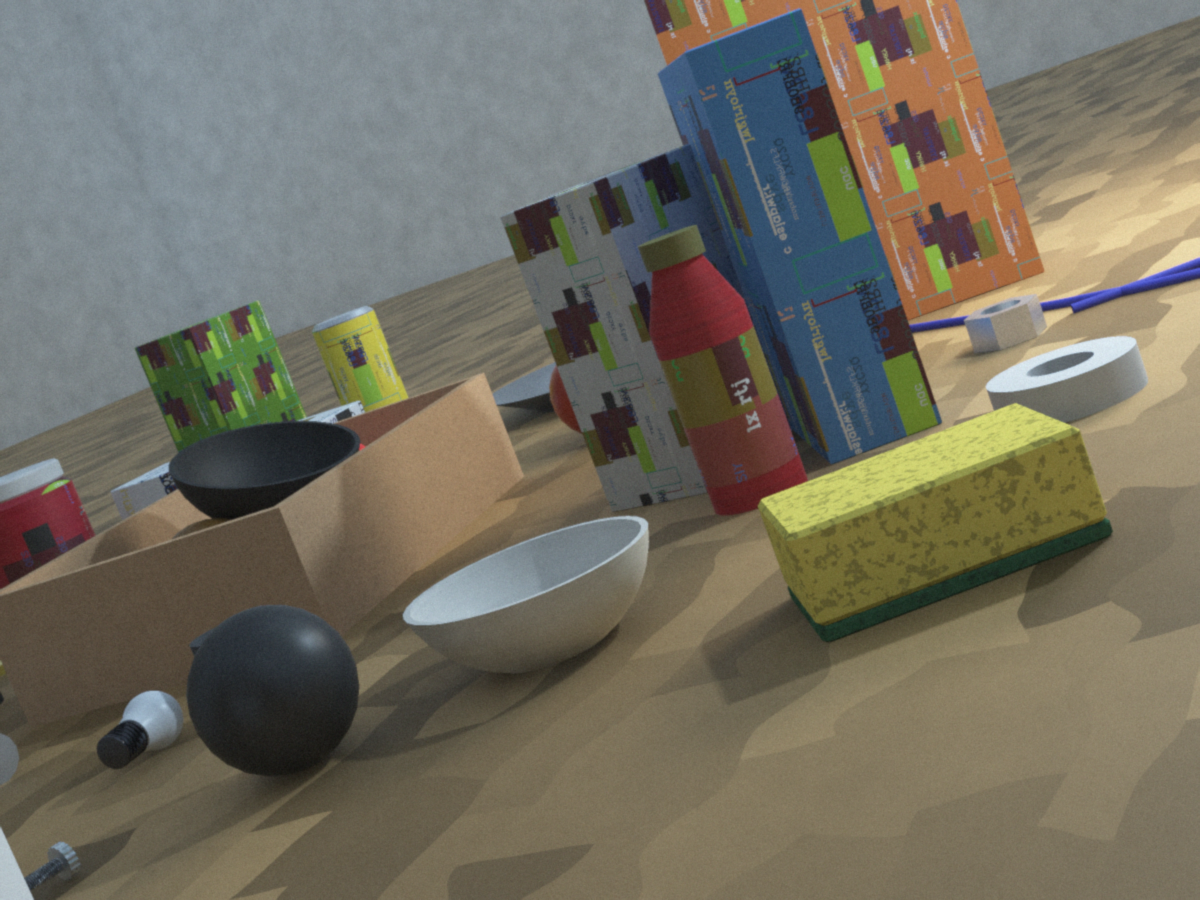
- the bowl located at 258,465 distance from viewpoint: 1058 mm
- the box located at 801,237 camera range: 829 mm
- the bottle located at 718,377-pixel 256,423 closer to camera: The bottle located at 718,377
